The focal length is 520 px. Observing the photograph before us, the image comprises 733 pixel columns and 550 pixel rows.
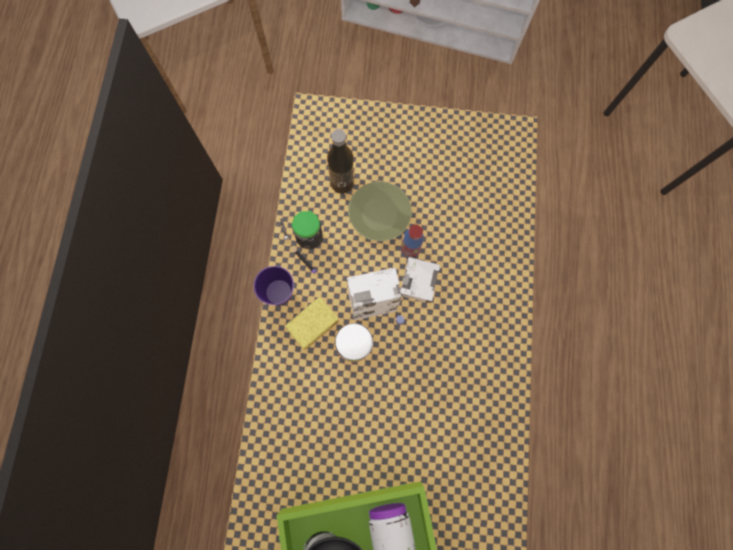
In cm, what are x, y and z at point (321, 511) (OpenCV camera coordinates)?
(-9.0, 47.0, 104.3)

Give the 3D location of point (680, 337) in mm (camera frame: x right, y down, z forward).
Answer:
(1116, 223, 1863)

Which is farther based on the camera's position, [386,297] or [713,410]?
[713,410]

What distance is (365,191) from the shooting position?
127.6 cm

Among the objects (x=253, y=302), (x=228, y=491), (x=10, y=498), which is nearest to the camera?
(x=10, y=498)

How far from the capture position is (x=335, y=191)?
128.6 centimetres

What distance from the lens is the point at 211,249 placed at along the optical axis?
1919mm

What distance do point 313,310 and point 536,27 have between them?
1.702m

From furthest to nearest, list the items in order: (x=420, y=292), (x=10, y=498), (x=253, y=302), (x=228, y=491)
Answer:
(x=253, y=302)
(x=228, y=491)
(x=420, y=292)
(x=10, y=498)

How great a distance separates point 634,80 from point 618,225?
1.686 feet

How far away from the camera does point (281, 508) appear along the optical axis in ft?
3.651

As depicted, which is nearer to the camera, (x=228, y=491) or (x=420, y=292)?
(x=420, y=292)

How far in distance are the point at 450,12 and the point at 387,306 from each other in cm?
141.9

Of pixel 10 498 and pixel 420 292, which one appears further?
pixel 420 292

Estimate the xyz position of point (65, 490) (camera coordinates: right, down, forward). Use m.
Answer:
(-0.641, 0.460, 1.116)

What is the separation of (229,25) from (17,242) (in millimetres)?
1180

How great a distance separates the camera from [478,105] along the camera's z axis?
2082 millimetres

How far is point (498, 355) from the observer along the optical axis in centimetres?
120.0

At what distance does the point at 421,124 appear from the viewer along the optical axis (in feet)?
4.407

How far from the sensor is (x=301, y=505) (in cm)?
110.5

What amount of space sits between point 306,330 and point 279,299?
109 millimetres

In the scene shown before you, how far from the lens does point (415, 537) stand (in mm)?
1099

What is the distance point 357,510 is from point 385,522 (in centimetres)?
9.8
